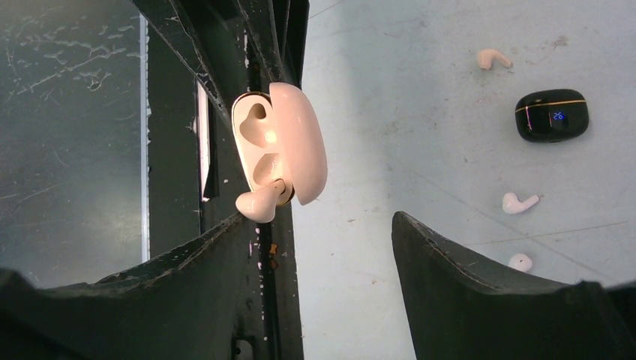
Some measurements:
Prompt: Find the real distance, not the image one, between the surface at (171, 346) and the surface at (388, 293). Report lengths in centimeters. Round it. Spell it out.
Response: Twenty-four centimetres

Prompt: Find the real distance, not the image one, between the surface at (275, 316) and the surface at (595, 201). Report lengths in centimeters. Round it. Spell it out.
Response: Thirty centimetres

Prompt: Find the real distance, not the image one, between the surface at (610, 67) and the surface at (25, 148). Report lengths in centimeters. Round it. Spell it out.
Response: Sixty-two centimetres

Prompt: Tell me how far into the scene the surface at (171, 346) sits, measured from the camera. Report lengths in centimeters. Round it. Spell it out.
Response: Seven centimetres

